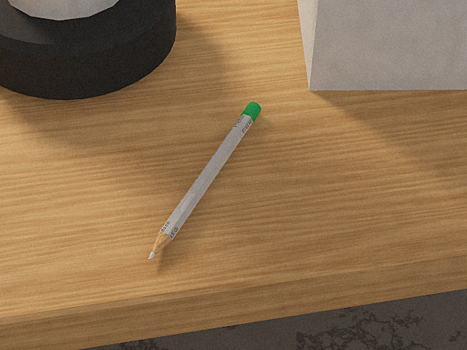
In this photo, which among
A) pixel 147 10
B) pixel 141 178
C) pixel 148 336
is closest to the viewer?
pixel 148 336

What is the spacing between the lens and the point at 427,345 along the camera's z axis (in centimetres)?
126.8

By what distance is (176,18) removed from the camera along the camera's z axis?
498 mm

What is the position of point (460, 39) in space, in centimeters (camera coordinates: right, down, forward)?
(10.9, -6.5, 43.9)

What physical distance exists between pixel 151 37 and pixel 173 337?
87.7 cm

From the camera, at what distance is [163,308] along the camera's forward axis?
14.79 inches

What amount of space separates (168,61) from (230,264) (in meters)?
0.136

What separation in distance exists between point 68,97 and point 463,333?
3.175 feet

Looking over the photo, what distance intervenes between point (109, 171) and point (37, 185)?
33 mm

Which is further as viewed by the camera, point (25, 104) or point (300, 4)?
point (300, 4)

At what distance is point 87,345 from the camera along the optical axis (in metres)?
0.385

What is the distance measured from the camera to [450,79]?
45.7 centimetres

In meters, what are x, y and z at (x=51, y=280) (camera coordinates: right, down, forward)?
(-0.075, 0.044, 0.375)

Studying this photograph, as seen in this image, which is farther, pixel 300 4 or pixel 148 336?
pixel 300 4

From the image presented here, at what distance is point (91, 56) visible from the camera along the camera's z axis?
430 mm

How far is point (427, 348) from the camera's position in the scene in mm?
1266

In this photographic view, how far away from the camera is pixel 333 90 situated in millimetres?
460
